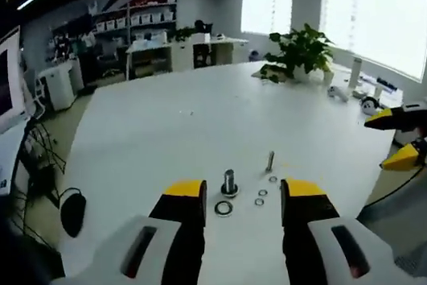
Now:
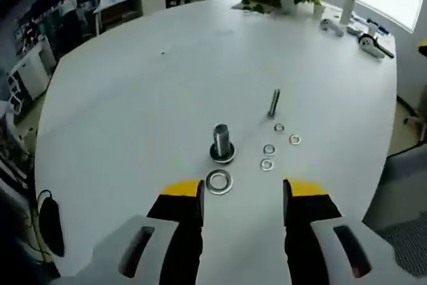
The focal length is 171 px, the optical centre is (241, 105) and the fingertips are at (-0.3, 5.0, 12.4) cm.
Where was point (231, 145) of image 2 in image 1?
[235, 185]
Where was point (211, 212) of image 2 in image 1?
[216, 230]
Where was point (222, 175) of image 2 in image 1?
[227, 204]
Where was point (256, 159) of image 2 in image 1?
[253, 198]
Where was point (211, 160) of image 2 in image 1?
[221, 194]
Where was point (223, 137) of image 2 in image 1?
[230, 178]
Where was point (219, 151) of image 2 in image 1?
[227, 188]
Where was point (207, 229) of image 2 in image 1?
[209, 236]
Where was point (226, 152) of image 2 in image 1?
[231, 190]
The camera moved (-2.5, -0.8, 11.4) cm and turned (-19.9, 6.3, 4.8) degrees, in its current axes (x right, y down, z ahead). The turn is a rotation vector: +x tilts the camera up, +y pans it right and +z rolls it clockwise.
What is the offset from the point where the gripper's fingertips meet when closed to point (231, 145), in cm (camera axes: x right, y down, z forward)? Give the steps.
Match in image 1: (235, 185)
Lens distortion: too large to triangulate
Estimated depth ≈ 23.7 cm
Right of the camera = (x − centre x) × depth ÷ focal length = (231 − 241) × 23.7 ÷ 171 = -1.4 cm
Down from the camera = (y − centre y) × depth ÷ focal length = (145 − 105) × 23.7 ÷ 171 = 5.5 cm
Offset = (right, down, depth) − fingertips = (-1.4, 5.5, 23.7) − (-0.3, 5.0, 12.4) = (-1.1, 0.5, 11.3) cm
Is that point where the fingertips would close? no
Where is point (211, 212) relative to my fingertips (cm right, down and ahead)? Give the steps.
Match in image 1: (216, 230)
Lens distortion: too large to triangulate
Estimated depth ≈ 18.1 cm
Right of the camera ≈ -3.9 cm
Down from the camera ≈ 13.4 cm
Offset = (right, down, depth) − fingertips = (-3.9, 13.4, 18.1) − (-0.3, 5.0, 12.4) = (-3.6, 8.4, 5.7) cm
Is that point where the fingertips would close? no
